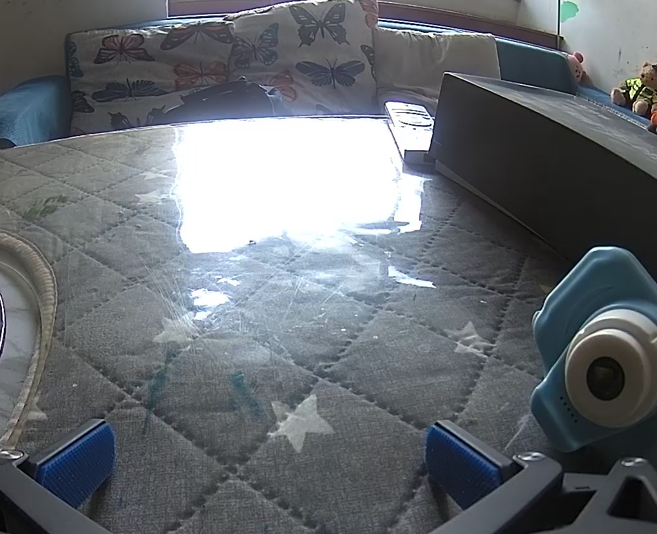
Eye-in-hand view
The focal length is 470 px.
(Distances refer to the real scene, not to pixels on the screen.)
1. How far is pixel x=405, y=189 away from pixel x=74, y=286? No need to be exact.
About 25 cm.
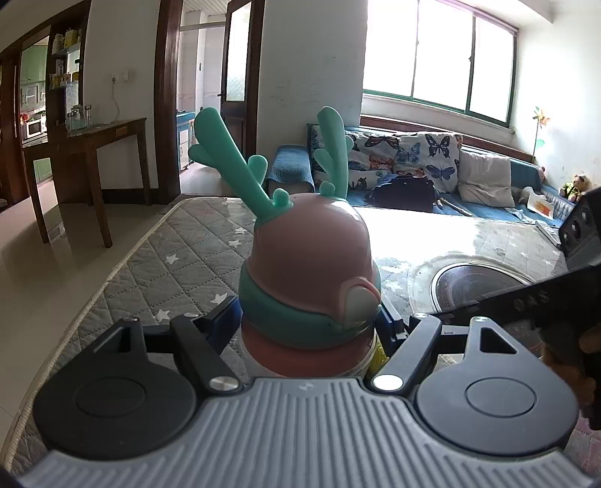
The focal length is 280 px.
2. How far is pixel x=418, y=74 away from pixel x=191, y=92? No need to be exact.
About 324 cm.
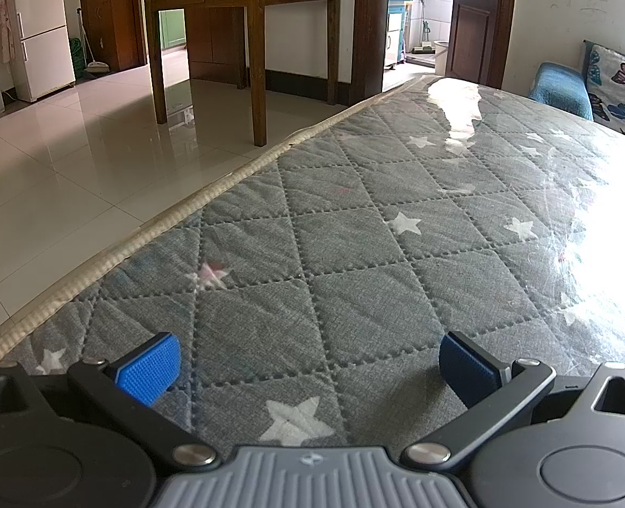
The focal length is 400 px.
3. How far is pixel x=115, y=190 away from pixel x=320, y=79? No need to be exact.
About 153 cm.
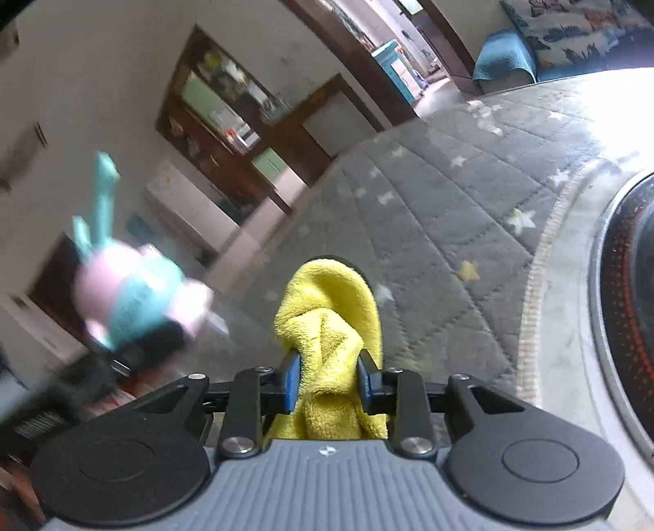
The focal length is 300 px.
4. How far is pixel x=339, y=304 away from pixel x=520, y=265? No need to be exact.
About 15 cm.
